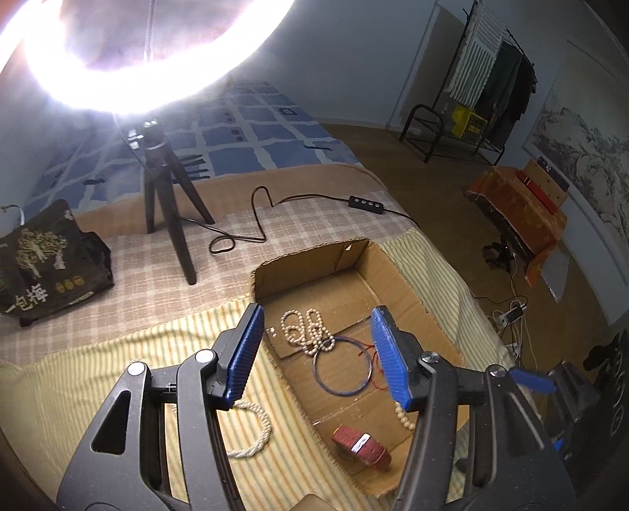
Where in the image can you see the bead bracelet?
[404,418]

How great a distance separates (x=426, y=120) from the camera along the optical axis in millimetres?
1753

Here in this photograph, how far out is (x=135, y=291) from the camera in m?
0.254

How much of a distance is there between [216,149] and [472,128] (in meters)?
2.100

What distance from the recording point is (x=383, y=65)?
1.397 meters

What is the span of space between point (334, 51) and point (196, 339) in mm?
1737

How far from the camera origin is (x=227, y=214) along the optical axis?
0.378m

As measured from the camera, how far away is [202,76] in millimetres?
161

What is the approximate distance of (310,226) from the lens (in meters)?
0.398

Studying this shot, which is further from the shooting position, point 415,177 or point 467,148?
point 467,148

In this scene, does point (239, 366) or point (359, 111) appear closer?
point (239, 366)

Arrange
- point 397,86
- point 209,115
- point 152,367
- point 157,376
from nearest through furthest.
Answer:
point 157,376 → point 152,367 → point 209,115 → point 397,86

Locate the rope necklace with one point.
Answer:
[252, 432]

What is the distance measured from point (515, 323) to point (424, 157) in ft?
4.567

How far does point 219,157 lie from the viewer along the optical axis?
0.514 m

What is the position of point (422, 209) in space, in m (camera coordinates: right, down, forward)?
(0.560, -0.205, 1.167)

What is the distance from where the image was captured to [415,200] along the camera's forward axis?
1206 mm

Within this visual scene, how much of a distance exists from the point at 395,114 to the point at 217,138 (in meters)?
1.812

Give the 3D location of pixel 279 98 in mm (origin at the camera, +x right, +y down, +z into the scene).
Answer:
(-163, -683, 940)
